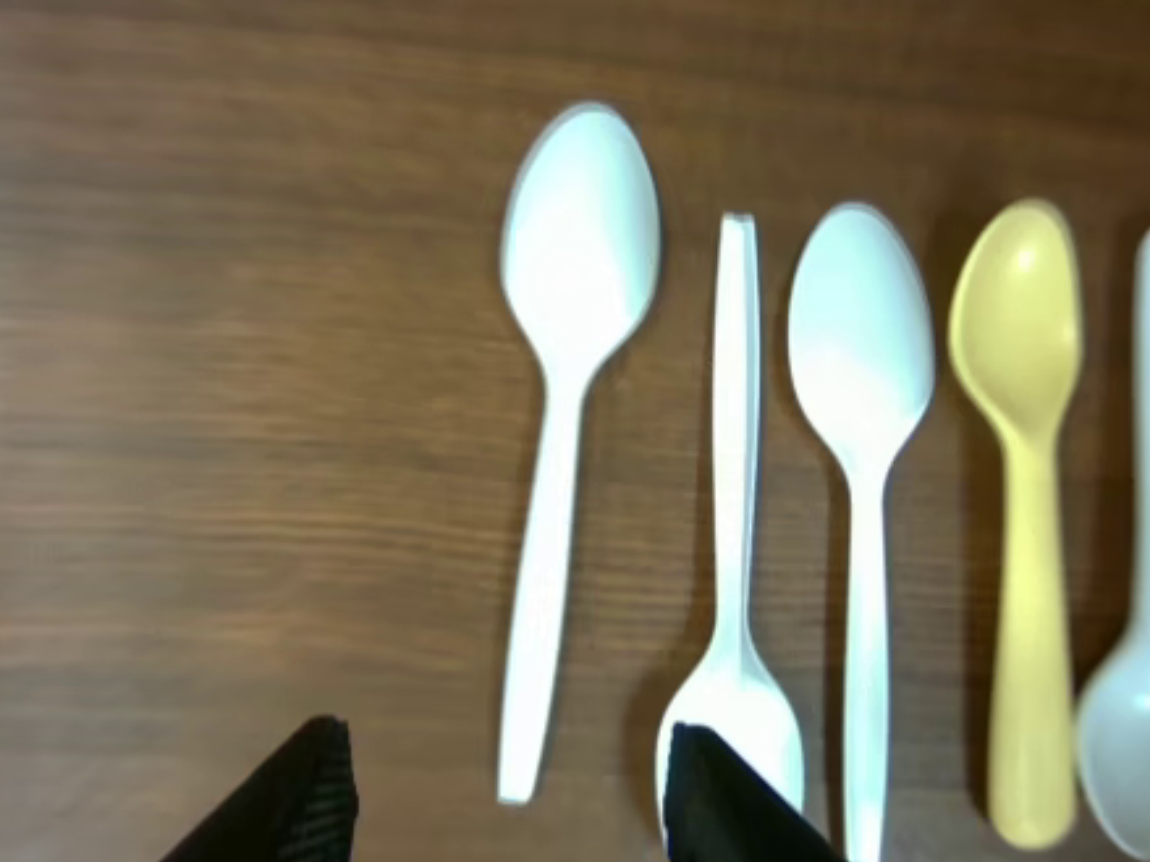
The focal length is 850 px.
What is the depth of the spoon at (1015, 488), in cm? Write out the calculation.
Real size ≈ 15.7 cm
Endpoints: (1015, 205), (1015, 844)
Size in pixels = 844 − 205 = 639 px
Distance from the camera = focal length × real size ÷ size in pixels = 850 × 15.7 ÷ 639 = 20.9 cm
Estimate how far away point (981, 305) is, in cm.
20.2
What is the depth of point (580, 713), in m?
0.208
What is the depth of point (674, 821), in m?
0.090
